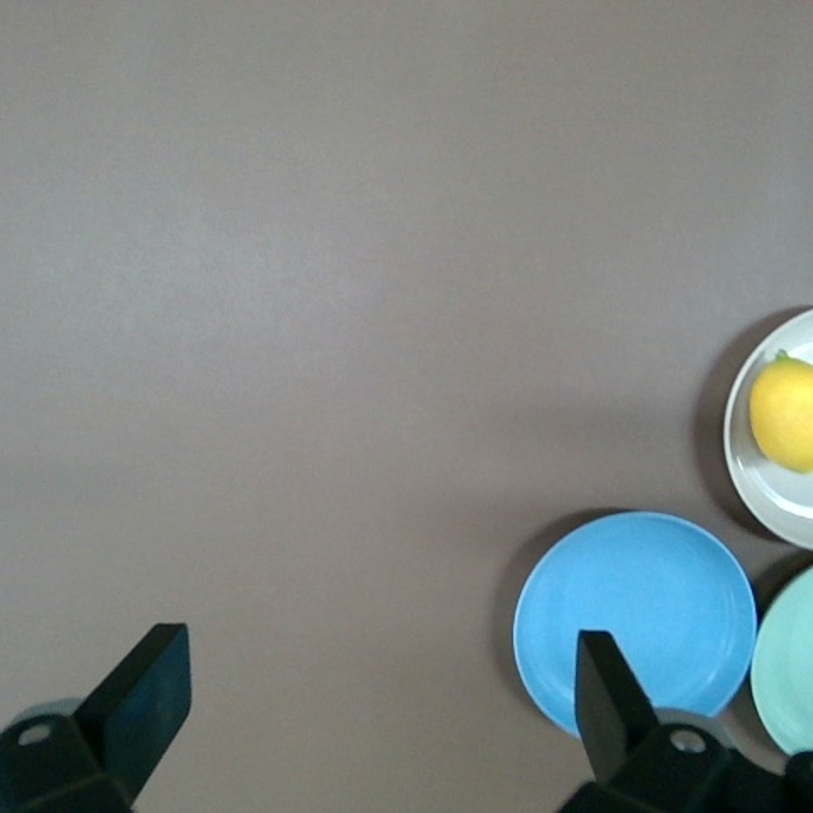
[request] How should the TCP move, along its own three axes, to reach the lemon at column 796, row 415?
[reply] right 28 centimetres, up 3 centimetres and forward 31 centimetres
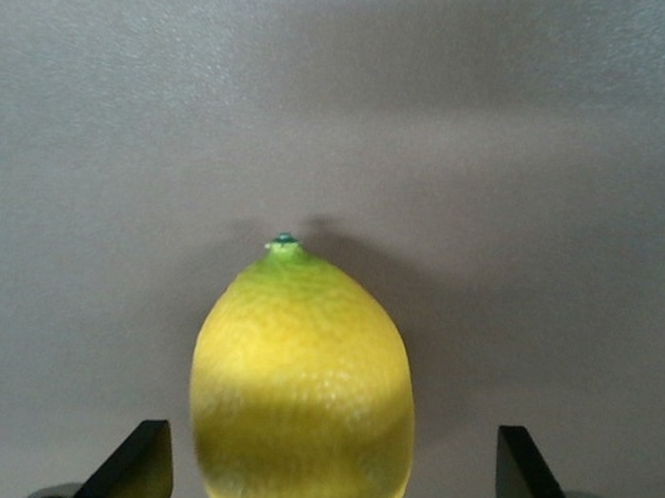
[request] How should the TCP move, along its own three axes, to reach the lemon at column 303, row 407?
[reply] left 1 centimetre, up 3 centimetres and back 3 centimetres
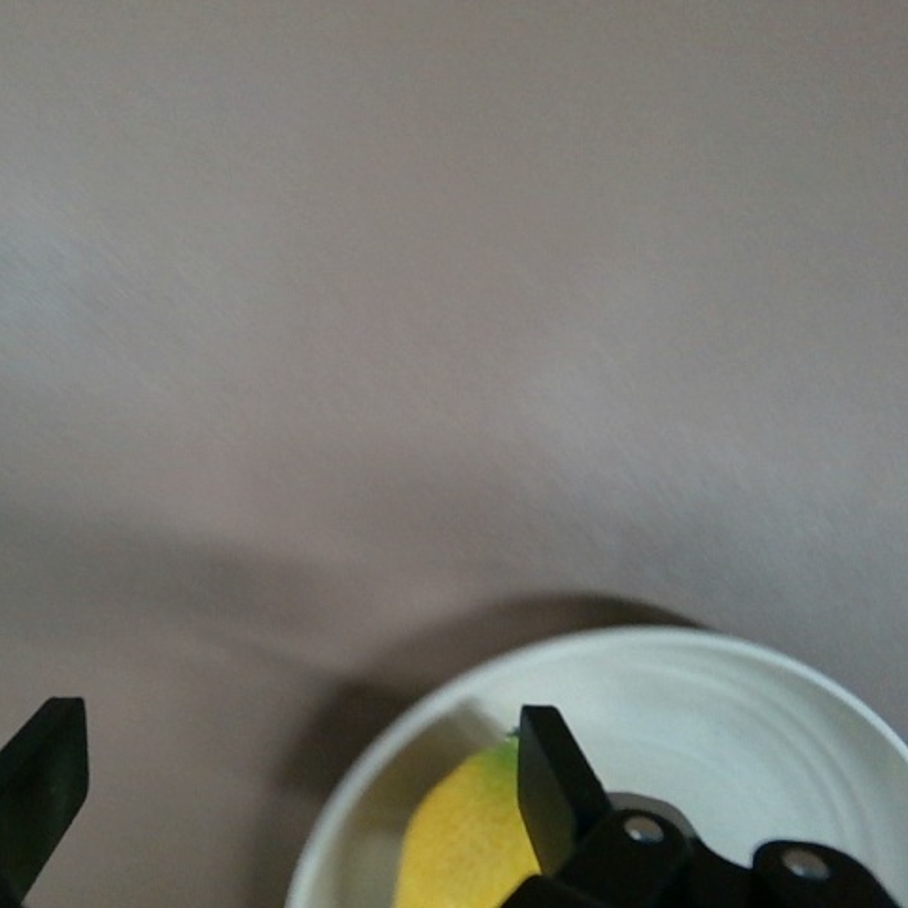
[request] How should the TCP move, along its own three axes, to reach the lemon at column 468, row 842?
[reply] right 4 centimetres, down 3 centimetres and forward 1 centimetre
